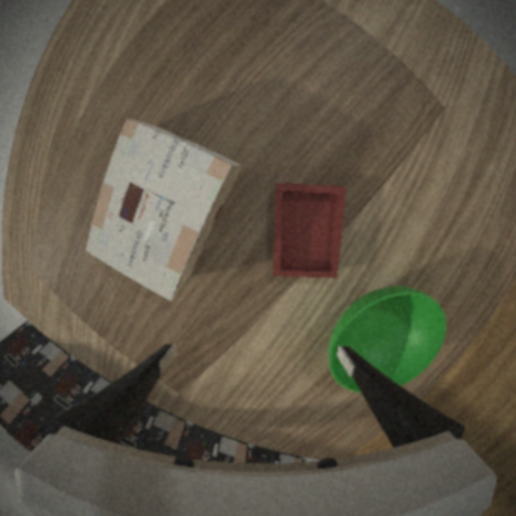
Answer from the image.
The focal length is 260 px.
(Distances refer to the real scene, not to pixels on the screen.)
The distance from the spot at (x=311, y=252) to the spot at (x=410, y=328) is 178 millimeters.
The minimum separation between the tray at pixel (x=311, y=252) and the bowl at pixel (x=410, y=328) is 33 millimeters.
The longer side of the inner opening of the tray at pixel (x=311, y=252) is 84 millimeters.
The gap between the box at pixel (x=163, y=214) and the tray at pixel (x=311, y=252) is 40 millimeters.
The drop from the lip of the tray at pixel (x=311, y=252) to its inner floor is 15 millimeters.
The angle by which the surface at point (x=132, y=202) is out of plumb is 90°.
